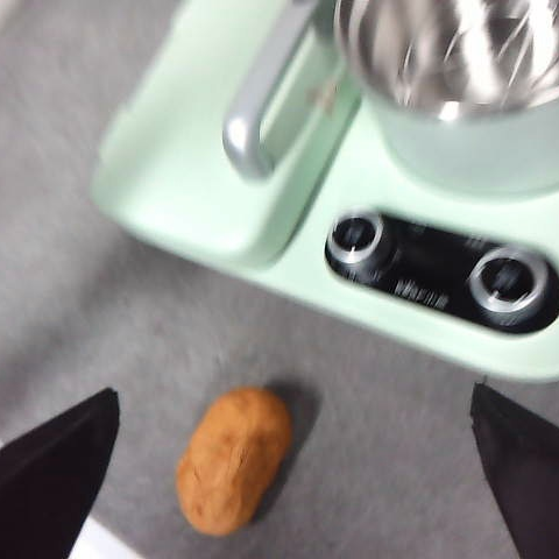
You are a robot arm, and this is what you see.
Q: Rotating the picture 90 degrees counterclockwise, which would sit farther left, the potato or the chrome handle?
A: the chrome handle
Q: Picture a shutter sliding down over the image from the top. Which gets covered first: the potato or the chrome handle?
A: the chrome handle
